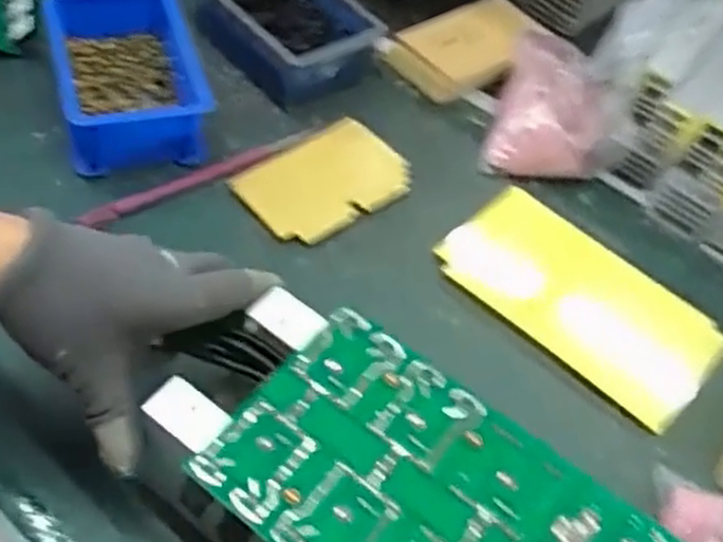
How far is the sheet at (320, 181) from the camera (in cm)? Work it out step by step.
Edge pixels: (258, 220), (393, 148)
Real size ≈ 11.0 cm
Size in the image = √((393 − 258)² + (220 − 148)²) = 153 px
Focal length ≈ 810 px
Distance = focal length × real size ÷ size in the image = 810 × 11.0 ÷ 153 = 58.2 cm
